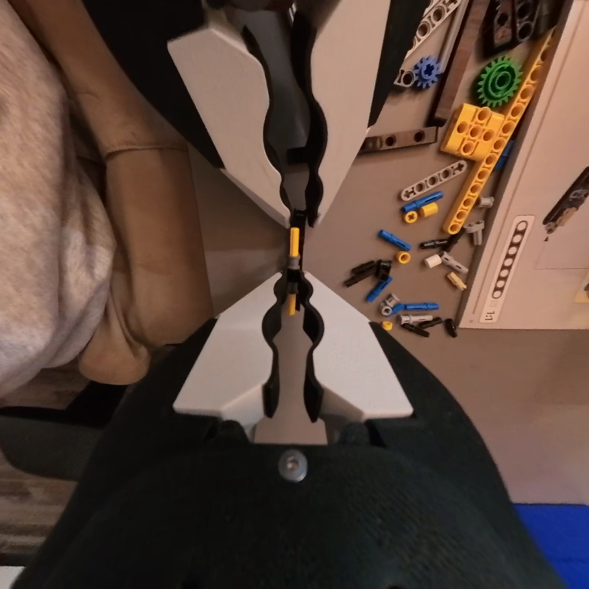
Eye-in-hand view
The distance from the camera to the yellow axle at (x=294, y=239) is 0.141 metres.
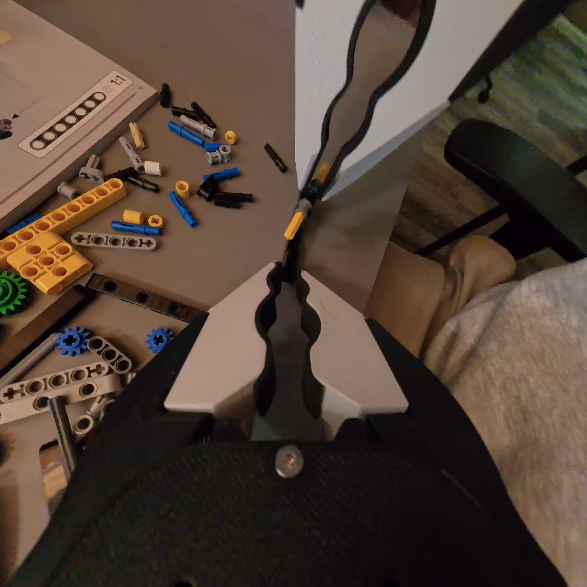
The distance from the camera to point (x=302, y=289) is 0.125 metres.
